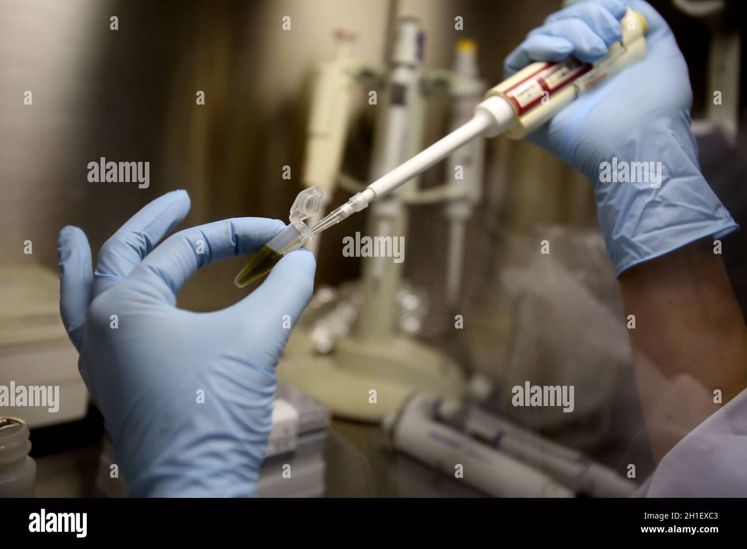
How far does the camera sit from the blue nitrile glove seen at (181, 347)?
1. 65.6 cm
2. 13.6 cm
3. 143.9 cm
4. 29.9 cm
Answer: 4
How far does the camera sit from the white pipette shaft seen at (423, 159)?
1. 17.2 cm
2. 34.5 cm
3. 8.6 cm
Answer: 2
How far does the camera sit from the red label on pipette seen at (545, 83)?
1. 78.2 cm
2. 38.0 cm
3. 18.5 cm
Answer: 2
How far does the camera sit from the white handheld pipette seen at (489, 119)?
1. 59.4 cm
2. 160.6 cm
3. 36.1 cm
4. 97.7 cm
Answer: 3
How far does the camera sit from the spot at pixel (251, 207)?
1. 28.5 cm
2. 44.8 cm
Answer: 2
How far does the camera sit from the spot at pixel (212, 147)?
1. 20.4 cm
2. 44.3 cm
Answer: 2
